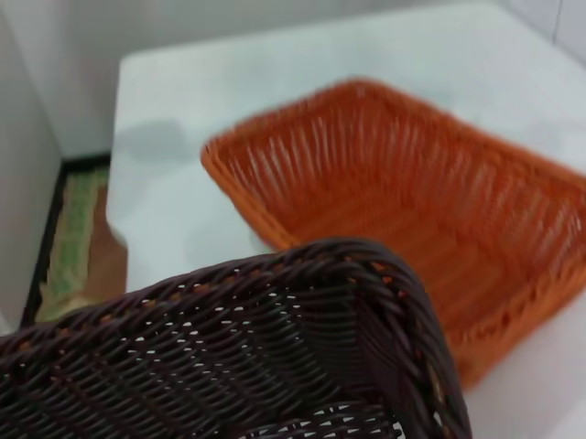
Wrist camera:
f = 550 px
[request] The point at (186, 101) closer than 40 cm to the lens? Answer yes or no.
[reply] no
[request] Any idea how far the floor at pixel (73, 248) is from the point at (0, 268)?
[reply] 29.9 cm
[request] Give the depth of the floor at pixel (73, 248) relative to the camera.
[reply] 152.3 cm
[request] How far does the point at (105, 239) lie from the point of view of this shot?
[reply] 154.0 cm
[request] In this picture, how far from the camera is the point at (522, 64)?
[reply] 71.7 cm
